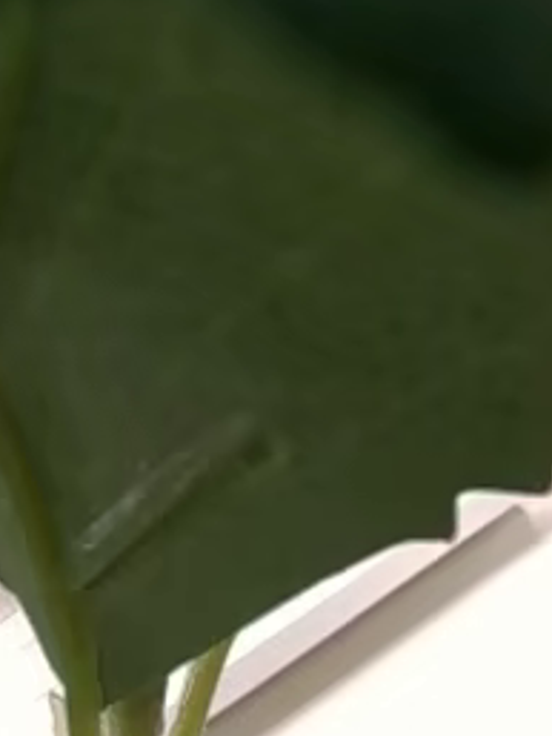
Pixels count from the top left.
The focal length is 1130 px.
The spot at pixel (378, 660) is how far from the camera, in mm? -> 565
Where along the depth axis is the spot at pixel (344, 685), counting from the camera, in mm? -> 560
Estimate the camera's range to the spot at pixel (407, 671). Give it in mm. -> 552
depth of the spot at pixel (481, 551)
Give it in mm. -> 605
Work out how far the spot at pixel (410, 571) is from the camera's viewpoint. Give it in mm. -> 581
